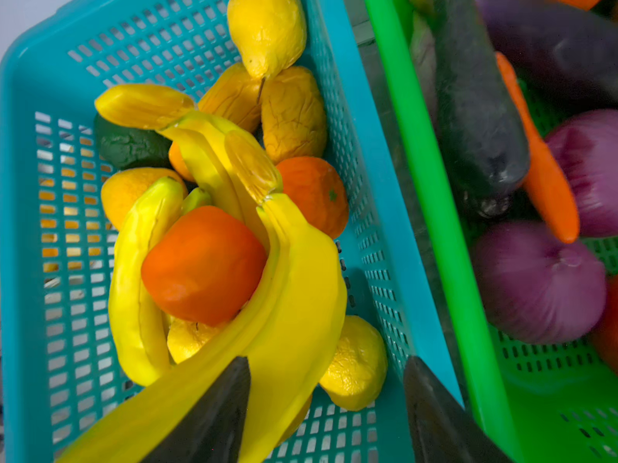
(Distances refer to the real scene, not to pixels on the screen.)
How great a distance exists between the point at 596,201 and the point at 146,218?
28.7 cm

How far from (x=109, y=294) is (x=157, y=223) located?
92 millimetres

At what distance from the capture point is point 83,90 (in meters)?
0.242

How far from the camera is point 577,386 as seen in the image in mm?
172

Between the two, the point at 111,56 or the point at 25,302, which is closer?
the point at 25,302

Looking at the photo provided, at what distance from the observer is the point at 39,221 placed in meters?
0.210

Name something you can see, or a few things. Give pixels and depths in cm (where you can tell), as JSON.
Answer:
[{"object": "pear", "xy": [268, 32], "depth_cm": 17.7}, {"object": "teal basket", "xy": [15, 240]}]

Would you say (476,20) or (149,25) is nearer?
(476,20)

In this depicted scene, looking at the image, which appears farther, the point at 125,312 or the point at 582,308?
the point at 125,312

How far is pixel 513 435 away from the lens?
0.113 m

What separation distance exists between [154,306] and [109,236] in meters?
0.087

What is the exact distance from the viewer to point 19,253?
7.74 inches

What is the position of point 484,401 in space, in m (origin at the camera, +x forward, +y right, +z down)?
(0.116, 0.080, 0.073)

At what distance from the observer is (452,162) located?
0.149 metres

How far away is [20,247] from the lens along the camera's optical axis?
0.197 meters

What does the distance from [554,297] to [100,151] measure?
35.2cm

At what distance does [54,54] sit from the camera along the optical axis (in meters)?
0.219

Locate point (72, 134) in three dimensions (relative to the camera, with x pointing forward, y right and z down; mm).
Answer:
(241, -208, -80)
